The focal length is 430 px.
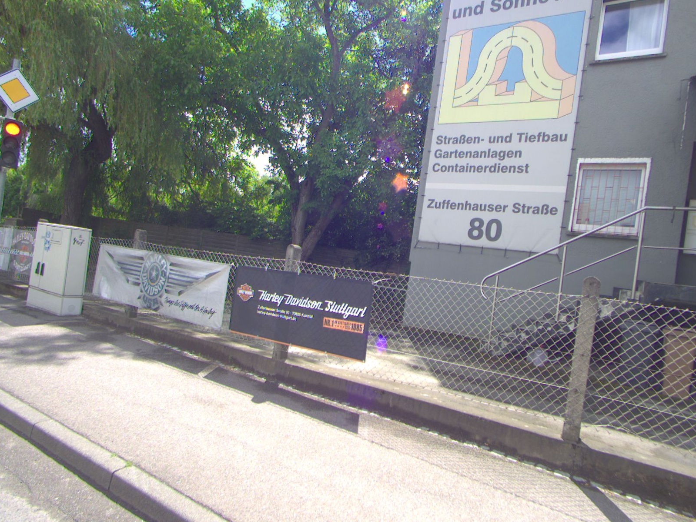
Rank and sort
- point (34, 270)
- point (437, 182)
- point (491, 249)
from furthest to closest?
point (437, 182) > point (491, 249) > point (34, 270)

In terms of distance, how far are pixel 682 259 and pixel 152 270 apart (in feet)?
29.3

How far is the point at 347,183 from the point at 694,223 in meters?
11.4

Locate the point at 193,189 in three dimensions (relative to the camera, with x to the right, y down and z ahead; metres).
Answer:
(-8.36, -3.73, 24.04)

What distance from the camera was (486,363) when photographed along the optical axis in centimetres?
662

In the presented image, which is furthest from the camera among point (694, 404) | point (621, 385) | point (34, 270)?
point (34, 270)

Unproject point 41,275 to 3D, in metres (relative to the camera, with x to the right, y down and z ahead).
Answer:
(-4.95, 0.23, 7.26)

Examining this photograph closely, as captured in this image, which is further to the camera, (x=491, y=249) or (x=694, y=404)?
(x=491, y=249)

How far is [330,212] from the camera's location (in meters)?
16.5

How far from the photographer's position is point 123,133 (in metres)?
15.6

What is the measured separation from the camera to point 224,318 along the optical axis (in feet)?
17.9

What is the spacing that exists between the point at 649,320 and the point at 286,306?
6.48m

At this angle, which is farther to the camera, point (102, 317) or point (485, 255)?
point (485, 255)

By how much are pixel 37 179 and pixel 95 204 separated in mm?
3218

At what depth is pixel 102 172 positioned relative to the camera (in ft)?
67.1

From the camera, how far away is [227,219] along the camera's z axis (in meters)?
18.9

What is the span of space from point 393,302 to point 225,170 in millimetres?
11689

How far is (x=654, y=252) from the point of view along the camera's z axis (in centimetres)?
731

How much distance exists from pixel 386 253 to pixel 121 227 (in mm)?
12665

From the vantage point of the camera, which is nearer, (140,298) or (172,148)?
(140,298)

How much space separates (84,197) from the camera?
793 inches

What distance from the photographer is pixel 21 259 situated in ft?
27.9

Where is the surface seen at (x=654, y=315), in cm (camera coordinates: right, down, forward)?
(535, 92, 717)
